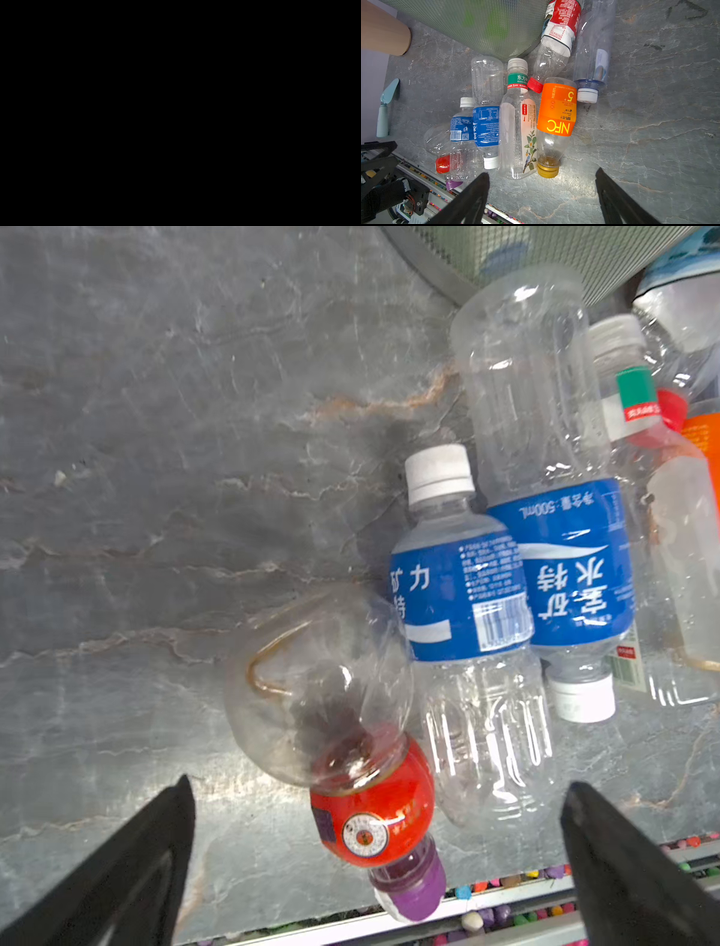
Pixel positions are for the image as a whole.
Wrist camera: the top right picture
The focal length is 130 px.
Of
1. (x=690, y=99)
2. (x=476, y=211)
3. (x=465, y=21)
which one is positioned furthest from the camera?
(x=690, y=99)

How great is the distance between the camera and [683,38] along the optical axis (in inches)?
7.71

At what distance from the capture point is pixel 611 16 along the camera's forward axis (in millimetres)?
192

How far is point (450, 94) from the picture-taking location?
36.0 centimetres

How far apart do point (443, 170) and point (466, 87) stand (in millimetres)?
194

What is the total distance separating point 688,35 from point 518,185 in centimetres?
39.0

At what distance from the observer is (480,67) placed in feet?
0.816

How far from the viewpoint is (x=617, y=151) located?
0.214 m

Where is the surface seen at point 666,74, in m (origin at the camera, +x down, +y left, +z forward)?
(-0.049, -0.197, 0.200)

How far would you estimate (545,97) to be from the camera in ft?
0.689

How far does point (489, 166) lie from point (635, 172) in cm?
25.8

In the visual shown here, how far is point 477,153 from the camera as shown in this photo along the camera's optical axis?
268mm

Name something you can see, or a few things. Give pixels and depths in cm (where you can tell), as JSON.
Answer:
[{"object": "orange-labelled NFC bottle", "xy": [556, 108], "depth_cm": 19.8}, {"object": "bluish clear bottle", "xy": [591, 48]}, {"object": "red-labelled bottle", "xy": [559, 25], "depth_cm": 20.5}]

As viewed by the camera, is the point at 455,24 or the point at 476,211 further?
the point at 455,24

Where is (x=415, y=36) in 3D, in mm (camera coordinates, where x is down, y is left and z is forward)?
(-232, 443, 438)

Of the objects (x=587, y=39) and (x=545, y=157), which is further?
(x=545, y=157)

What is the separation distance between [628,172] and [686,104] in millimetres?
131

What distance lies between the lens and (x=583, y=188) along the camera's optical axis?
0.228 metres
